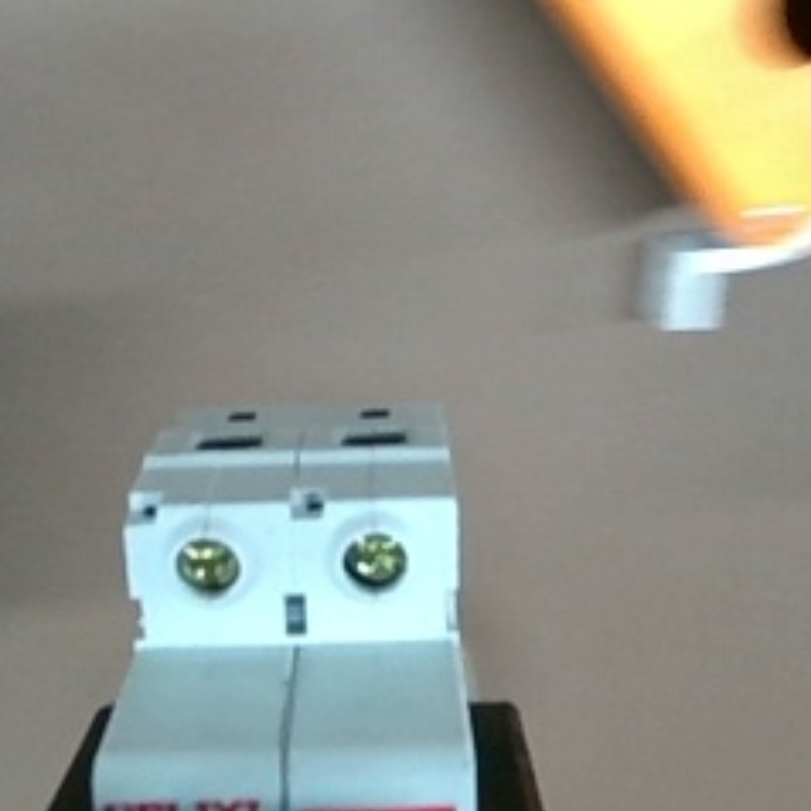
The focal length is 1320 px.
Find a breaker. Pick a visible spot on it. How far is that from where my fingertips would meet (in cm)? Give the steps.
Where the fingertips would meet: at (306, 771), depth: about 16.4 cm
Breaker: at (284, 788), depth: about 12.5 cm
Forward = object depth - fingertip depth = 12.5 - 16.4 = -3.9 cm
Right of the fingertips: about 0.0 cm
Down from the fingertips: about -1.2 cm
Distance = sqrt(forward^2 + right^2 + down^2) = sqrt((-3.9)^2 + 0.0^2 + (-1.2)^2) = 4.1 cm
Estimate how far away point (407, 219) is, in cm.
33.5
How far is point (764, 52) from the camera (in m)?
0.27
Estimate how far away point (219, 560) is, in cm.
14.3
